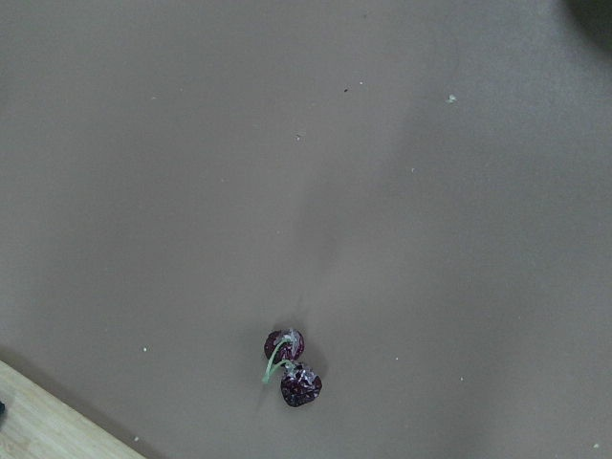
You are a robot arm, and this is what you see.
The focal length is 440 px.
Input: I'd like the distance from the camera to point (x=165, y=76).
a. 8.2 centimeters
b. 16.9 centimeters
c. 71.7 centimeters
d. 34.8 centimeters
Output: d.
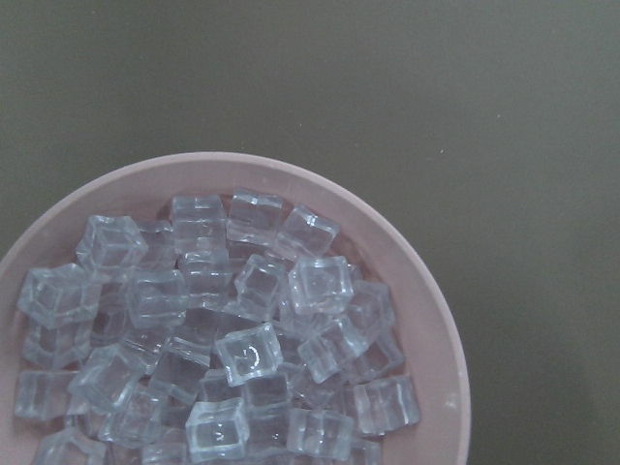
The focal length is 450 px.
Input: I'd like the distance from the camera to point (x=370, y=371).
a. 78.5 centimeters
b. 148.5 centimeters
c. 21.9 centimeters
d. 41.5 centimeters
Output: c.
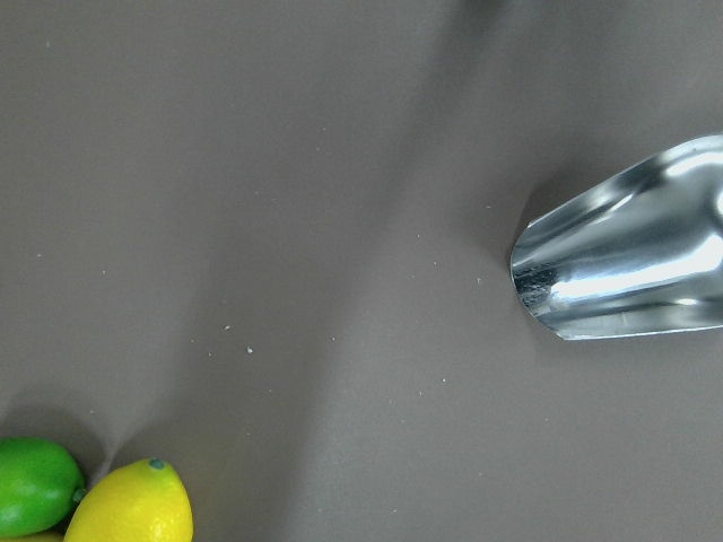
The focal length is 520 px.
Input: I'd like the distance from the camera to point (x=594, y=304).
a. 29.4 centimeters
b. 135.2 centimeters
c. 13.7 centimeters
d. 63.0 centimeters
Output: a.
